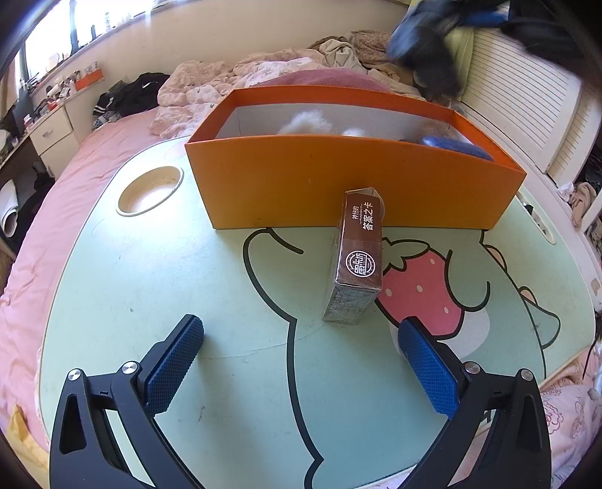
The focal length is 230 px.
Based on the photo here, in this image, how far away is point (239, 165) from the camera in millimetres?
112

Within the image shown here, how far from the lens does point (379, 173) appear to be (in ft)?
0.39

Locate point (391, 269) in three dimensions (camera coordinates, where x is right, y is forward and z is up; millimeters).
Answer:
(56, 135, -11)

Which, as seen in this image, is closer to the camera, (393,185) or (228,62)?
(393,185)

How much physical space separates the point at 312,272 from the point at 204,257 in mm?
69

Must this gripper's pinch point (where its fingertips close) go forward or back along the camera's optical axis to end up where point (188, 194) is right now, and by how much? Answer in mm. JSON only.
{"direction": "forward", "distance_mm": 49}

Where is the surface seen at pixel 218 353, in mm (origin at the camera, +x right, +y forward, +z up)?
(-41, 104, -51)

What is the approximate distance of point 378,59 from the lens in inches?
30.90

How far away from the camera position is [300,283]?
0.13m

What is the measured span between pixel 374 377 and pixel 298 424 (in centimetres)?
4.3

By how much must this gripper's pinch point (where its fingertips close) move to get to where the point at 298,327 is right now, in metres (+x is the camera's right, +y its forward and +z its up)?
(0.000, -0.017, -0.004)

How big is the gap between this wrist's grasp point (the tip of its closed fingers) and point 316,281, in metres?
0.02

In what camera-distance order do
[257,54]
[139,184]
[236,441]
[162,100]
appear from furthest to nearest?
1. [257,54]
2. [162,100]
3. [139,184]
4. [236,441]

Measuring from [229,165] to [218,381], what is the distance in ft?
0.36

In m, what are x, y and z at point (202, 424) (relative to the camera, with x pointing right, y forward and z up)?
(-0.046, 0.081, -0.082)

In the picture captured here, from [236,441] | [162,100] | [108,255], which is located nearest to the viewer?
[236,441]

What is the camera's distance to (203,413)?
8.4cm

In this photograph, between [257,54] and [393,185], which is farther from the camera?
[257,54]

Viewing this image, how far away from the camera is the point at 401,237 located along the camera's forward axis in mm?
151

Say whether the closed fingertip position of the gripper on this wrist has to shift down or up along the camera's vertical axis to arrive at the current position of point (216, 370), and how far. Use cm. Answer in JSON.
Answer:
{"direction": "down", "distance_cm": 2.4}

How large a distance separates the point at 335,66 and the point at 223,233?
1.14 metres

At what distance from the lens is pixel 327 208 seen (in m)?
0.14

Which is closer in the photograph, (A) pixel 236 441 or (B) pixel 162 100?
(A) pixel 236 441

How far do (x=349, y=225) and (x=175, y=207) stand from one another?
145mm

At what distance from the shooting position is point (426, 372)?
7.5 cm

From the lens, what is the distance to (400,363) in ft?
0.33

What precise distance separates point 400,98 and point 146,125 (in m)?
0.93
